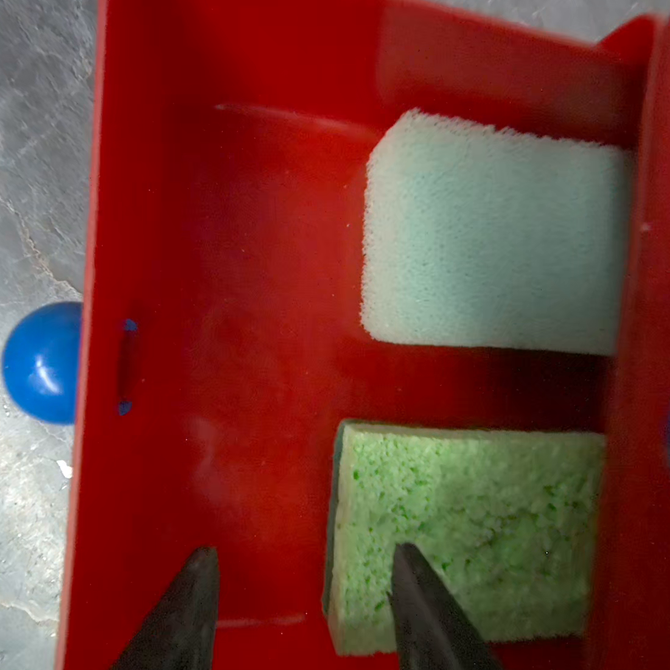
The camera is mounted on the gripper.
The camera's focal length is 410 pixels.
Operator: Is the gap between the fingertips and the green sponge at <491, 504> smaller than 4 centimeters?
Robot: no
